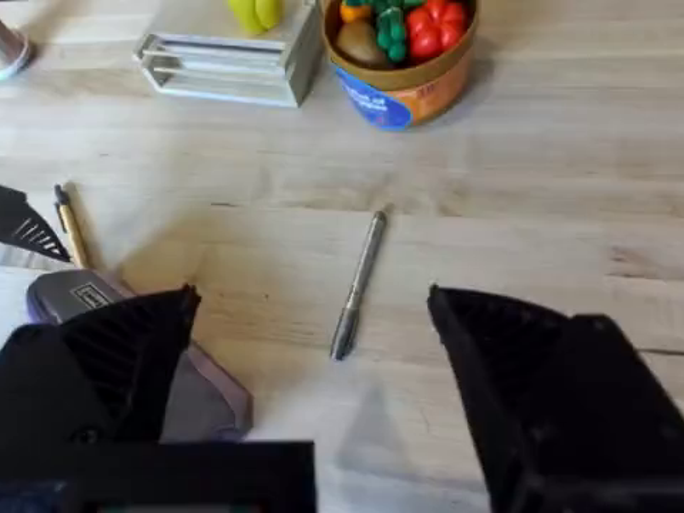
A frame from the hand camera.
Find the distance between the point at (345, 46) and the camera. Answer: Approx. 0.454 m.
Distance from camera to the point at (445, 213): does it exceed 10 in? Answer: Yes.
